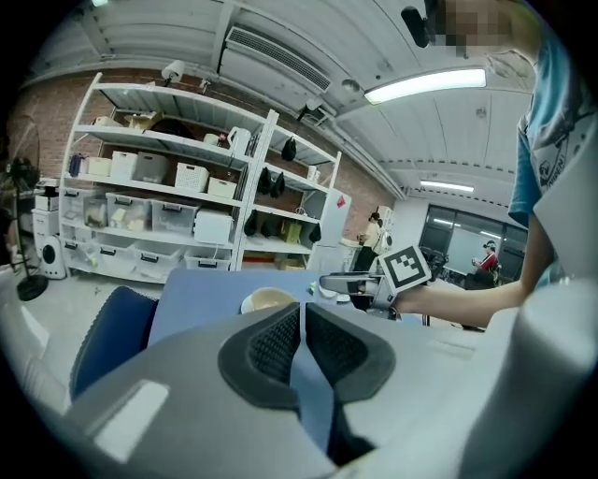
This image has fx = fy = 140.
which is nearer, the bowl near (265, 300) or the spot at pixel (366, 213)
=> The bowl near (265, 300)
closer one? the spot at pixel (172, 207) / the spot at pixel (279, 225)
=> The spot at pixel (172, 207)
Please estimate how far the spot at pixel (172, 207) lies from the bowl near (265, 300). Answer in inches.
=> 48.5 in
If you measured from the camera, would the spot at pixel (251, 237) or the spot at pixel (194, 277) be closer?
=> The spot at pixel (194, 277)
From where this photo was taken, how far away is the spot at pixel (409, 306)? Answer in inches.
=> 7.8 in
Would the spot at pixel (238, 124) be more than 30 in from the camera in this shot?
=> Yes
